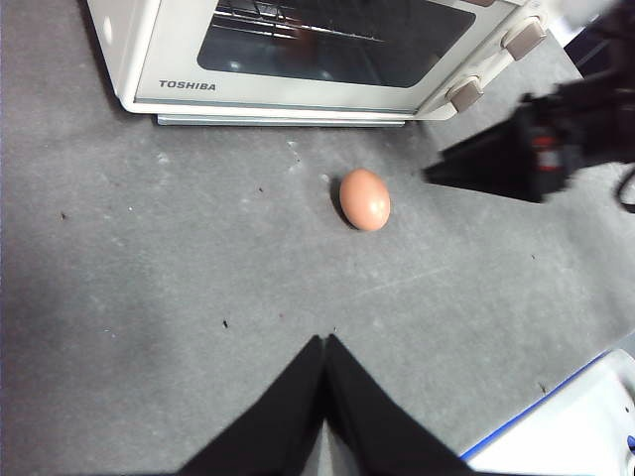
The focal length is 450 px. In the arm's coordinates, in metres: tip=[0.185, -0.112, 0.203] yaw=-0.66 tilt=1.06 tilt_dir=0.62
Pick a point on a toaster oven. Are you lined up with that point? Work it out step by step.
Toaster oven: pixel (190, 61)
Spot straight below the gripper: (180, 463)
Error right in the image ≈ -0.054 m (measured in the arm's xy plane; from this camera angle, the point appears right of the landing spot)
Error up in the image ≈ 0.219 m
Image right, in the arm's axes = (cos(yaw), sin(yaw)) = (cos(-0.66), sin(-0.66)) = (0.790, -0.613)
Image up, in the arm's axes = (-sin(yaw), cos(yaw)) = (0.613, 0.790)
Move = error right × image right + error up × image up = -0.054 × (0.790, -0.613) + 0.219 × (0.613, 0.790) = (0.092, 0.206) m
Goal = tip + move = (0.185, -0.112) + (0.092, 0.206) = (0.277, 0.094) m
Distance to move = √(0.092² + 0.206²) = 0.226 m
Lined up (within 0.02 m)? 0.226 ≥ 0.02, so no
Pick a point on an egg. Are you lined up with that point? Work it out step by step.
Egg: pixel (364, 198)
Spot straight below the gripper: (180, 463)
Error right in the image ≈ 0.112 m
Error up in the image ≈ 0.212 m
Image right, in the arm's axes = (cos(yaw), sin(yaw)) = (cos(-0.66), sin(-0.66)) = (0.790, -0.613)
Image up, in the arm's axes = (-sin(yaw), cos(yaw)) = (0.613, 0.790)
Move = error right × image right + error up × image up = 0.112 × (0.790, -0.613) + 0.212 × (0.613, 0.790) = (0.218, 0.099) m
Goal = tip + move = (0.185, -0.112) + (0.218, 0.099) = (0.403, -0.013) m
Distance to move = √(0.218² + 0.099²) = 0.239 m
Lined up (within 0.02 m)? 0.239 ≥ 0.02, so no
